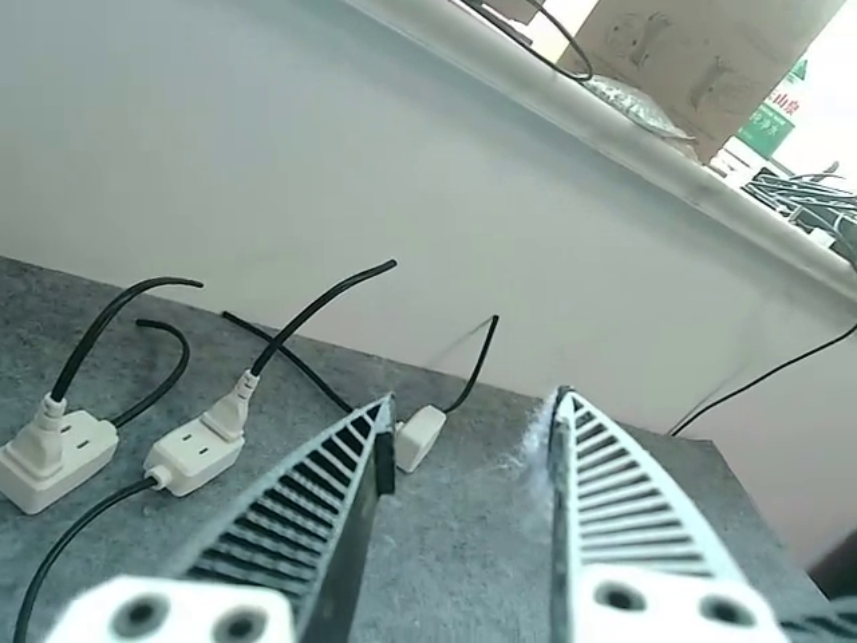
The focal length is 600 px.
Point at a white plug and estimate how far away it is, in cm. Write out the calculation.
Location: (34, 474)
Opposite edges: (22, 429), (82, 481)
Span in the image = sqrt((82 - 22)**2 + (481 - 429)**2) = 79 px
Physical span ~ 3.3 cm
Depth = focal length * physical span / span in the image = 600 * 3.3 / 79 = 25.1 cm
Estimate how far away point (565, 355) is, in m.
0.611
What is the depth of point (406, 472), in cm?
35.1
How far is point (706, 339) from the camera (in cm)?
65.8
